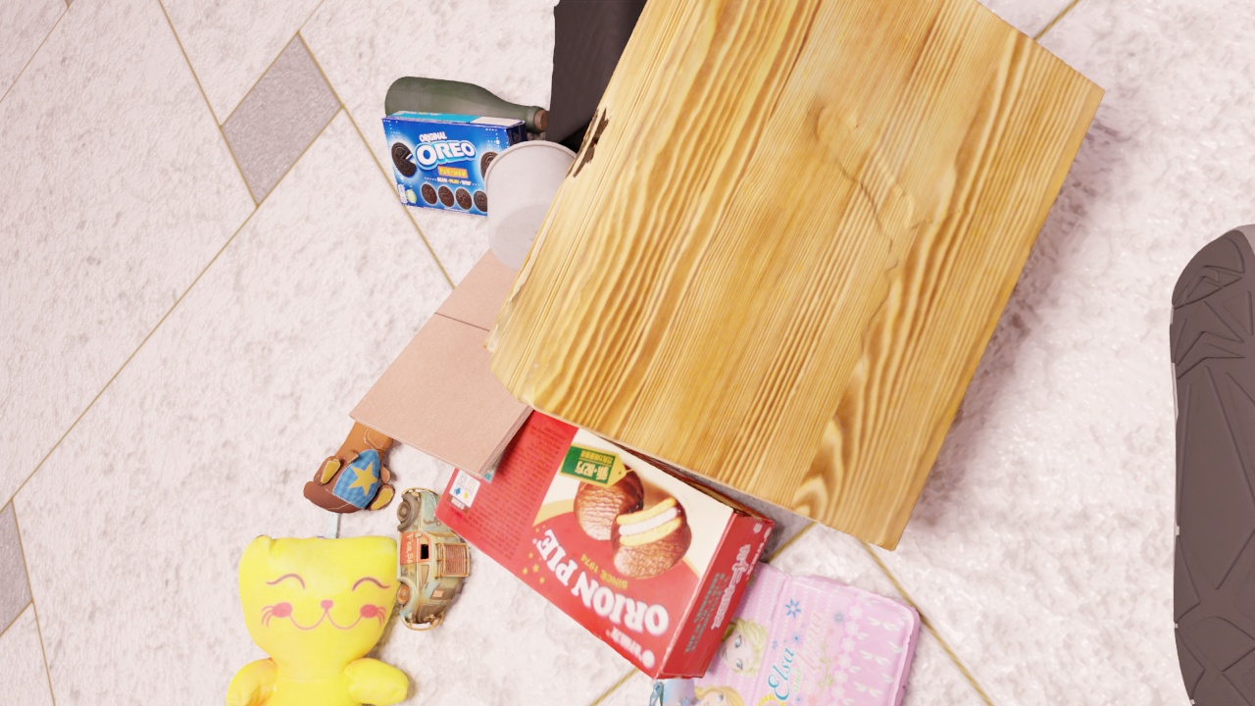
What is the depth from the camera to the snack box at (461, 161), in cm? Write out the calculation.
Edges: (385, 139), (528, 139)
True size across the view ~ 12.4 cm
Apparent size = 528 - 385 = 143 px
Focal length ~ 900 px
Depth = focal length * true size / apparent size = 900 * 12.4 / 143 = 78.0 cm
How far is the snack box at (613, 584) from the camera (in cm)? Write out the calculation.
Edges: (452, 470), (735, 612)
True size across the view ~ 22.0 cm
Apparent size = sqrt((735 - 452)**2 + (612 - 470)**2) = 317 px
Depth = focal length * true size / apparent size = 900 * 22.0 / 317 = 62.5 cm
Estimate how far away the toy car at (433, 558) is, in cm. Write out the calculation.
Edges: (426, 488), (428, 629)
True size across the view ~ 11.1 cm
Apparent size = sqrt((428 - 426)**2 + (629 - 488)**2) = 141 px
Depth = focal length * true size / apparent size = 900 * 11.1 / 141 = 70.9 cm
